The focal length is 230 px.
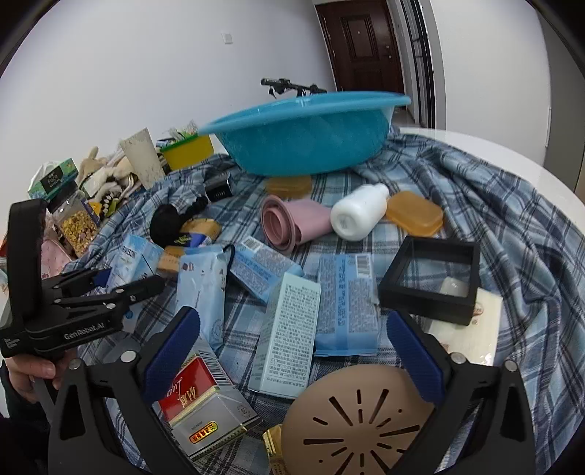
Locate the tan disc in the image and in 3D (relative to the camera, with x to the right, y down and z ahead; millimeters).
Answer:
(362, 420), at (34, 83, 78)

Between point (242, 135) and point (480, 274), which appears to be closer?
point (480, 274)

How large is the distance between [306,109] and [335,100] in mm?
300

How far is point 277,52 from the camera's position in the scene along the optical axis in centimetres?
143.8

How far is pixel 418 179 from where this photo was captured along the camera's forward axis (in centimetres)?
23.3

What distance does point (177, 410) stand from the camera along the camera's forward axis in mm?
96

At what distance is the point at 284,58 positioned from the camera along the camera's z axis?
1569 mm

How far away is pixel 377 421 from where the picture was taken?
75 mm

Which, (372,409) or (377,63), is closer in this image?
(372,409)

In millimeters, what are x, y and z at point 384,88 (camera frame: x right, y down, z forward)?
(1608, -2685, 2942)

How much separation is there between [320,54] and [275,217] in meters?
3.635

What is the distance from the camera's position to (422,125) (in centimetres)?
231.6

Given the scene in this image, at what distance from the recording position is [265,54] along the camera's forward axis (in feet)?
4.272

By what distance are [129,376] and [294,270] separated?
0.141 meters

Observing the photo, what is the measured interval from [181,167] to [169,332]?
58.3 cm

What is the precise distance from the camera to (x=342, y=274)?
0.159 meters

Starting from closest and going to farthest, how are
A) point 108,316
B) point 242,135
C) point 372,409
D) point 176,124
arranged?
1. point 372,409
2. point 108,316
3. point 242,135
4. point 176,124

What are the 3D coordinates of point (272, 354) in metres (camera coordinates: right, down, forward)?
(-0.010, 0.061, 0.114)
